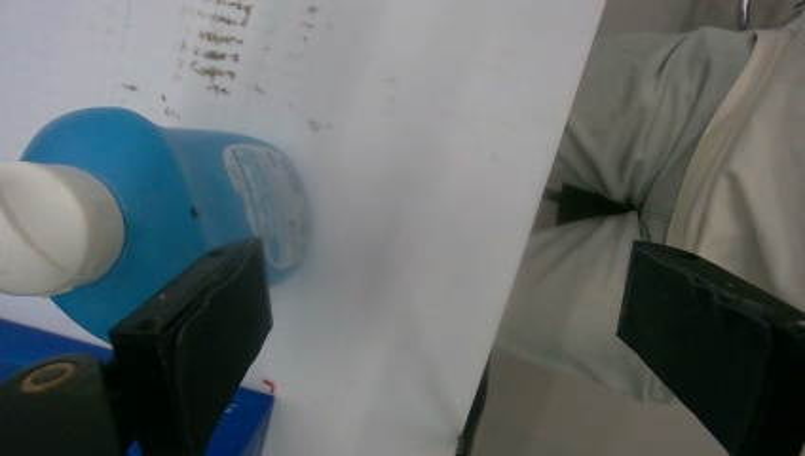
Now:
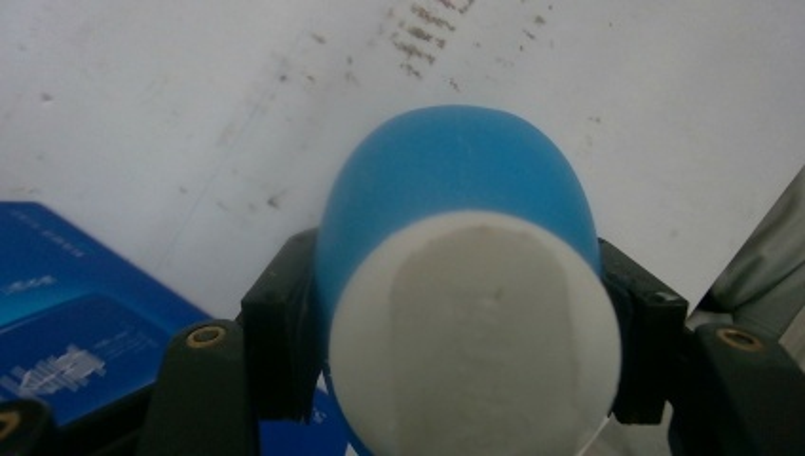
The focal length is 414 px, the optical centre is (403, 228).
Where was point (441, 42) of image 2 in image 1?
[235, 57]
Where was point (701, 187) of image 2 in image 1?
[503, 108]
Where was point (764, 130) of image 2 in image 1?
[539, 42]
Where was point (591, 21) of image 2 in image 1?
out of view
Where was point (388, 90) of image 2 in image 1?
[204, 112]
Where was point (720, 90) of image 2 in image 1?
[489, 19]
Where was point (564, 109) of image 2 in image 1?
[360, 79]
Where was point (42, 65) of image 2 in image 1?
out of view
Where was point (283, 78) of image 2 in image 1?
hidden
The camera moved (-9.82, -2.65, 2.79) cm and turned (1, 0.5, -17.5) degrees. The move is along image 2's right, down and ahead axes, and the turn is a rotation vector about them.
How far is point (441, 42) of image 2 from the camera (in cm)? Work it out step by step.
In image 1: (235, 57)
Lens distortion: small
Corrected for the turn = (235, 57) rotated by (-1, -0.5, 17.5) degrees = (290, 22)
Shift in x = 290 − 441 = -151 px
Pixels from centre = 290 − 403 = -113 px
Depth = (focal length × move right − pixels from centre × move ahead) ÷ shift = (414 × (-9.82) − (-113) × 2.79) ÷ (-151) = (-4065.48 − (-315.27)) ÷ (-151) = -3750.21 ÷ (-151) = 24.8 cm
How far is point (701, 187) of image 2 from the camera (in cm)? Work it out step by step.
In image 1: (503, 108)
Lens distortion: small
Corrected for the turn = (503, 108) rotated by (-1, -0.5, 17.5) degrees = (529, 151)
Shift in x = 529 − 701 = -172 px
Pixels from centre = 529 − 403 = 126 px
Depth = (focal length × move right − pixels from centre × move ahead) ÷ shift = (414 × (-9.82) − 126 × 2.79) ÷ (-172) = (-4065.48 − 351.54) ÷ (-172) = -4417.02 ÷ (-172) = 25.7 cm
